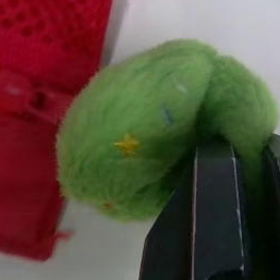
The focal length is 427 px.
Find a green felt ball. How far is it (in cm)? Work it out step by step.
Position in the image: (151, 125)
Endpoints: (58, 162), (273, 96)
Apparent span = √((273 − 58)² + (162 − 96)²) = 225 px
True span ≈ 4.7 cm
Distance = focal length × true span ÷ apparent span = 427 × 4.7 ÷ 225 = 8.9 cm
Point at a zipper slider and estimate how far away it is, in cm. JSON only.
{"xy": [16, 94], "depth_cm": 11.6}
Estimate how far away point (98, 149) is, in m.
0.085
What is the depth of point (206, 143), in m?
0.081
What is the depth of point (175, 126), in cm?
8.7
